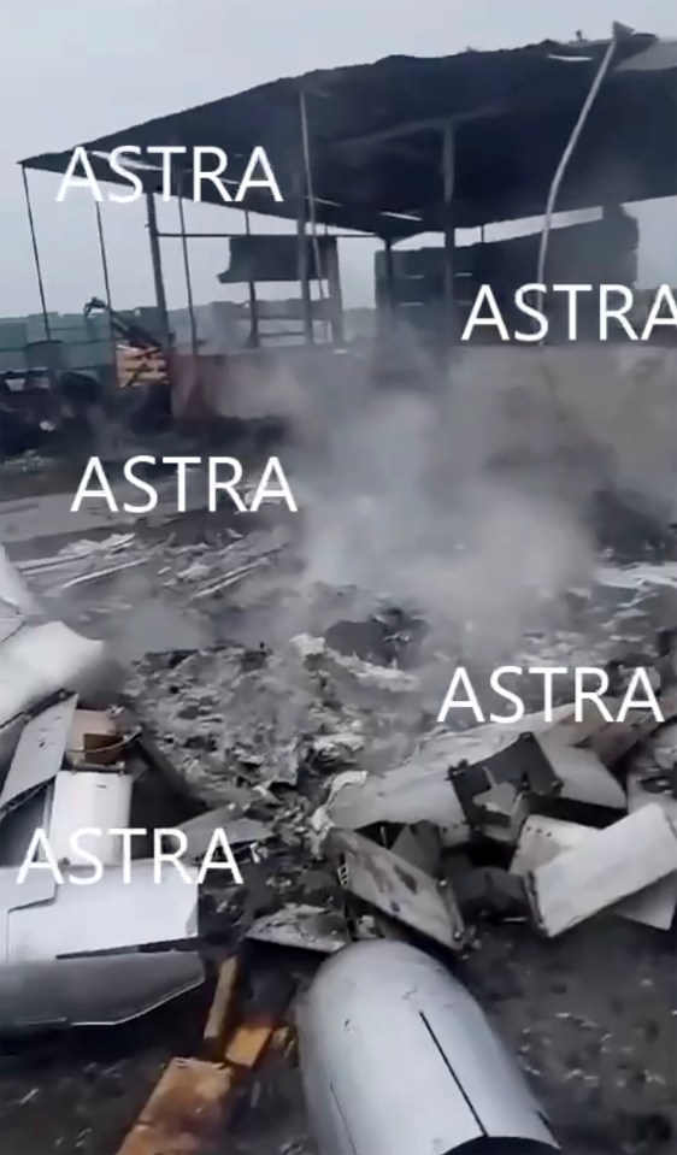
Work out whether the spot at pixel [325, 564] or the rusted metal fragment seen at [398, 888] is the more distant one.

the spot at pixel [325, 564]

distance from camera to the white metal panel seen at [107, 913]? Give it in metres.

3.83m

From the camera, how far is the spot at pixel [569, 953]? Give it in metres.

4.11m

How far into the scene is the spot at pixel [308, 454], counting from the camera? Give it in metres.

4.46m

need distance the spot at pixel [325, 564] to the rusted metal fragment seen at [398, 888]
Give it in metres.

1.27m

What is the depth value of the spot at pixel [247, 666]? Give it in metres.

4.82m

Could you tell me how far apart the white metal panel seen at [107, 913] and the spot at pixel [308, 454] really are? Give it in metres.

1.71m

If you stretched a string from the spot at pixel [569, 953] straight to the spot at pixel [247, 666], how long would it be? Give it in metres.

1.59m

